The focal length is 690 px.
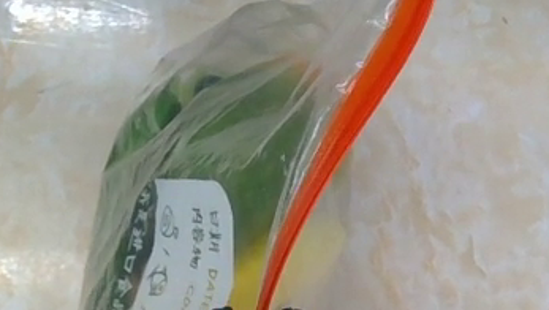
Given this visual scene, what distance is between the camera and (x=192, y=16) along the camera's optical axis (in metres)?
0.405

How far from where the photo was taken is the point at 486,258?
41.8 cm

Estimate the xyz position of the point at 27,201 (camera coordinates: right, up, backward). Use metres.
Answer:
(-0.130, -0.025, -0.362)

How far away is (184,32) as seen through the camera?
40.2 cm

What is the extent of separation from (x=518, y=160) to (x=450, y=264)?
8.4 centimetres

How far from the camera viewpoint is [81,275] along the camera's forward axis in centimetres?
36.0

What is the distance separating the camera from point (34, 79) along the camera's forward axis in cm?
37.6

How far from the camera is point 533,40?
458 millimetres

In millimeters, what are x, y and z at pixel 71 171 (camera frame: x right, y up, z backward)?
(-109, -9, -370)

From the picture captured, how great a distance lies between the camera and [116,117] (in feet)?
1.253

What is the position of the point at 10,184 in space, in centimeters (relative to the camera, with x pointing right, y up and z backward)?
(-13.9, -1.6, -36.2)

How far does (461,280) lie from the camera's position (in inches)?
16.17

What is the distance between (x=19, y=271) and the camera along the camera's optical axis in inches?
13.91
